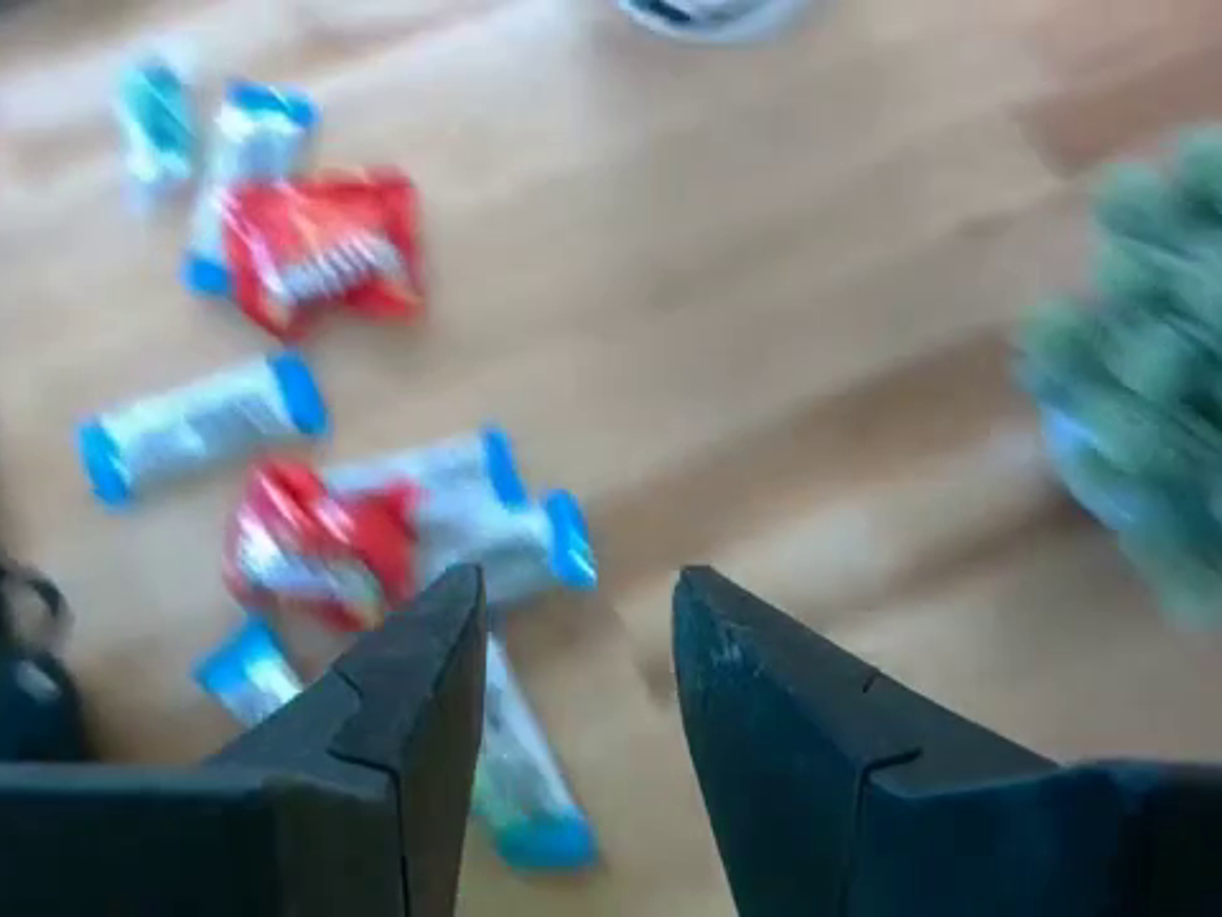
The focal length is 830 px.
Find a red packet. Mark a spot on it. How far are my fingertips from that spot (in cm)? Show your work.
Where the fingertips would meet: pixel (588, 609), depth ≈ 11.0 cm
Red packet: pixel (322, 240), depth ≈ 34.1 cm
Forward = object depth − fingertip depth = 34.1 − 11.0 = 23.1 cm
Right of the fingertips ≈ -8.9 cm
Down from the fingertips ≈ -11.2 cm
Total distance = √(forward² + right² + down²) = √(23.1² + (-8.9)² + (-11.2)²) = 27.2 cm
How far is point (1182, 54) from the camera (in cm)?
36.4
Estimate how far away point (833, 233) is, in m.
0.35
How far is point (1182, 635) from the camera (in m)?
0.31
